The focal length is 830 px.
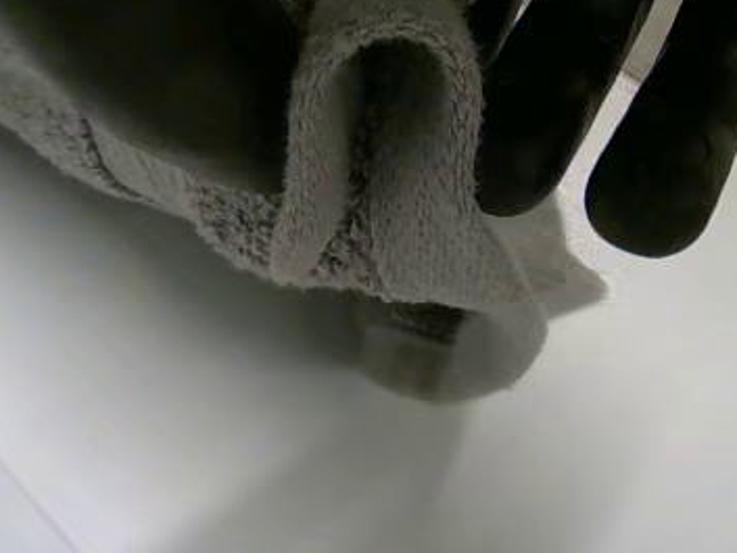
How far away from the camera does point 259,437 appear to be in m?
0.248

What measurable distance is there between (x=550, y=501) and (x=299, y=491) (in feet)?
0.290

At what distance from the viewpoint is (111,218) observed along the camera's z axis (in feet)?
0.944

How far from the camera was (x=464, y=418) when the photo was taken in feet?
0.935

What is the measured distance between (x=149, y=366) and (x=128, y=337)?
12 millimetres

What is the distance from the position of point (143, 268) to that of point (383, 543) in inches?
4.67

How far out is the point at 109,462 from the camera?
225mm

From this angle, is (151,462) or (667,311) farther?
(667,311)

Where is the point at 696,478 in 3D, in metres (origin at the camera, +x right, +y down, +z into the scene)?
(0.124, 0.077, 0.309)

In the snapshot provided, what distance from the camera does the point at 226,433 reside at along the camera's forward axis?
24.4cm

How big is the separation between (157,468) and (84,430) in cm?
2.3

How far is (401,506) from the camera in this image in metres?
0.250

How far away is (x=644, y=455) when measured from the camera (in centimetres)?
30.8

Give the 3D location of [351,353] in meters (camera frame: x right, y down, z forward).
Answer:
(-0.006, 0.027, 0.286)

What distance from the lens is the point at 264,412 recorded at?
0.836 feet

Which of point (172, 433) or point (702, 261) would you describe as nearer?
point (172, 433)

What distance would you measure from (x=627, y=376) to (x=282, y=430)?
6.28 inches

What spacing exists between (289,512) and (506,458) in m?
0.083

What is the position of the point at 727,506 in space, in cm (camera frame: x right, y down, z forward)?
(13.4, 8.6, 30.4)

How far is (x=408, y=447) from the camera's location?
26.6 cm
